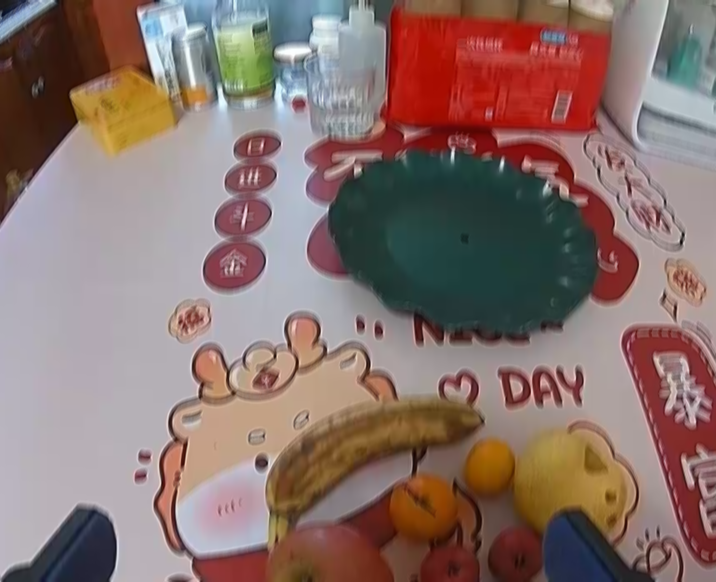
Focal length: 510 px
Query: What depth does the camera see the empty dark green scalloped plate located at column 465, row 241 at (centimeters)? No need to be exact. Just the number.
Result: 45
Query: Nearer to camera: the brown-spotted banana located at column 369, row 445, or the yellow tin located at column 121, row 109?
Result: brown-spotted banana
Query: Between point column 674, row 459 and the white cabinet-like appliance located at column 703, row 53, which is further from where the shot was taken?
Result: white cabinet-like appliance located at column 703, row 53
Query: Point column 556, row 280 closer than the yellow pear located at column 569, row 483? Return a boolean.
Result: False
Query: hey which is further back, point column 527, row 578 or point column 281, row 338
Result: point column 281, row 338
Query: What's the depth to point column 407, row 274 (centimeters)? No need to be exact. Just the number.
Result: 42
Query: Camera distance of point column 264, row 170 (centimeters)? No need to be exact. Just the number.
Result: 54
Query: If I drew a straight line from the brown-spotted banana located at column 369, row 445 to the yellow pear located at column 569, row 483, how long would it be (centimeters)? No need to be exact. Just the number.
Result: 12
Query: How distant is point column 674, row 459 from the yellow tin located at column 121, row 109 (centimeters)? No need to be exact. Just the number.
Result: 69
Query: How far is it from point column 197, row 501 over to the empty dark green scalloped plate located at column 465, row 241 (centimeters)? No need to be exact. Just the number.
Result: 31
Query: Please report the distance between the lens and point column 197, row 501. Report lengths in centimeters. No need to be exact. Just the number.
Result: 29
